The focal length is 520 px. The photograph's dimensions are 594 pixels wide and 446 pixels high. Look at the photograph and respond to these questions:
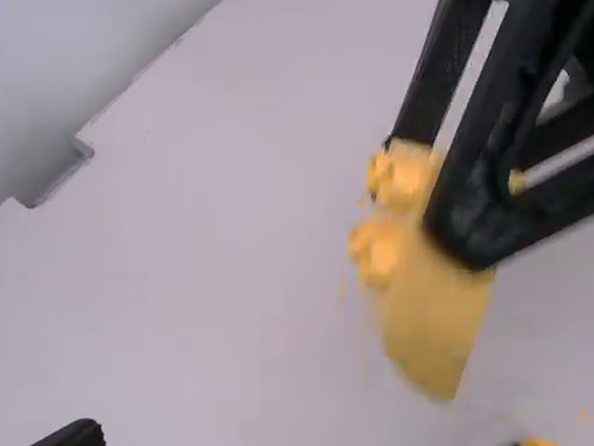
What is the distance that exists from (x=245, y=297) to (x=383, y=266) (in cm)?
24.5

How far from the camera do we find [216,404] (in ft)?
0.99

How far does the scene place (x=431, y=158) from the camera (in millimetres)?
99

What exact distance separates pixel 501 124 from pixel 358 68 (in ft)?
1.15

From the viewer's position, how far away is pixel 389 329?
0.314ft

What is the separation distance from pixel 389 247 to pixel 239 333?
240mm

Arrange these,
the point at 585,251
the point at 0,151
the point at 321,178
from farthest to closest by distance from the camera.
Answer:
the point at 0,151, the point at 321,178, the point at 585,251

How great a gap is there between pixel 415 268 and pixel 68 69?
0.42 meters

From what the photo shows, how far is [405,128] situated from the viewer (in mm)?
121

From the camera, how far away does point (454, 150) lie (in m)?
0.09

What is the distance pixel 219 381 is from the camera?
30.9 centimetres

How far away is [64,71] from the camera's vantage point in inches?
17.40

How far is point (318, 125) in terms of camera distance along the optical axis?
0.39 metres

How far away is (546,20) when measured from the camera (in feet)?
0.25

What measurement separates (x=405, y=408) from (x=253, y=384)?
8.9 cm

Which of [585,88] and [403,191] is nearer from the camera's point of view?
[403,191]

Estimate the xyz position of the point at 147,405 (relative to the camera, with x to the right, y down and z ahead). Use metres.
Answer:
(-0.088, 0.108, 0.312)

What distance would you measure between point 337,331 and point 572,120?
211 millimetres

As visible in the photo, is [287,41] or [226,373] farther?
[287,41]

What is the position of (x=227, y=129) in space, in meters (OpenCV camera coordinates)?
(-0.052, -0.071, 0.411)

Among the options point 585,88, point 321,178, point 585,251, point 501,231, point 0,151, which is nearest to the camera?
point 501,231

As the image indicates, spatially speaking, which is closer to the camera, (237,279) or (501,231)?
(501,231)

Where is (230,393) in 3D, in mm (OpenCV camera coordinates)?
(-39, 100, 304)
